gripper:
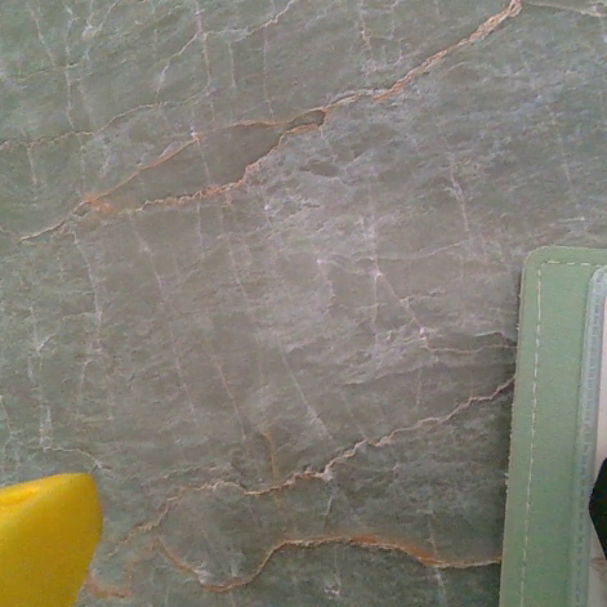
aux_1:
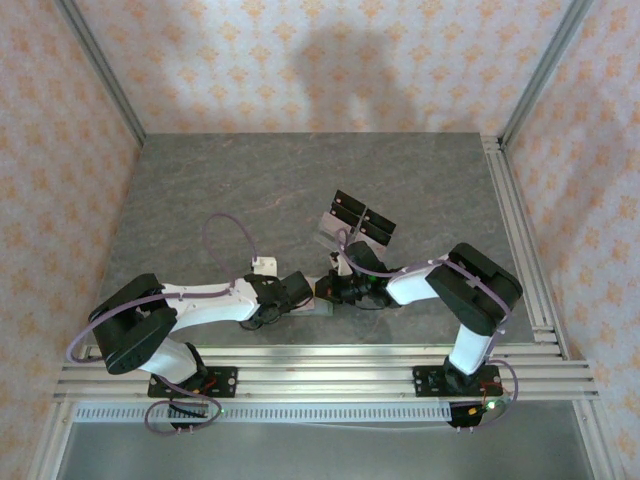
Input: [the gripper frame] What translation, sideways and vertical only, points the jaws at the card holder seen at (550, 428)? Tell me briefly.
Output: 43 mm right and 2 mm up to line up with the card holder seen at (550, 428).
